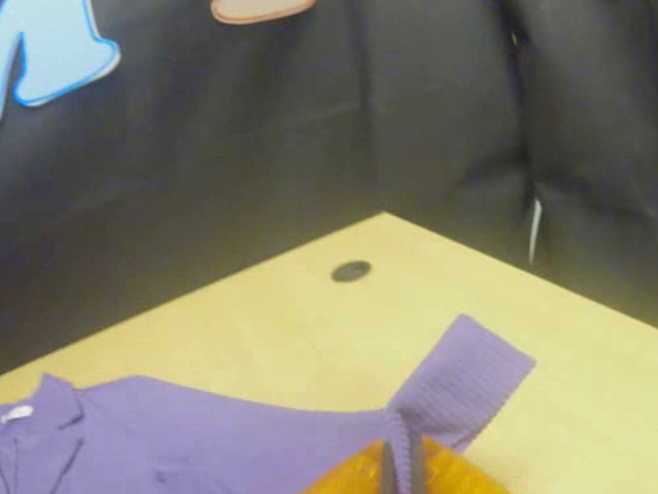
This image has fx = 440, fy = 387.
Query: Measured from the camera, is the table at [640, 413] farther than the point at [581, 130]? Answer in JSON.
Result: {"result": false}
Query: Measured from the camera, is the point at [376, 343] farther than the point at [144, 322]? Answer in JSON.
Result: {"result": false}
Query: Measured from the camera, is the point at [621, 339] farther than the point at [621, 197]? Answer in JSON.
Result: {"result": false}
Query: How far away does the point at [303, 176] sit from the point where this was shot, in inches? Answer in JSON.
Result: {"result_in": 24.1}
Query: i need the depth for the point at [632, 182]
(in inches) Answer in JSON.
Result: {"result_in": 18.4}
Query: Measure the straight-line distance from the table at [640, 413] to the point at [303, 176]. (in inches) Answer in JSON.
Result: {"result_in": 20.9}
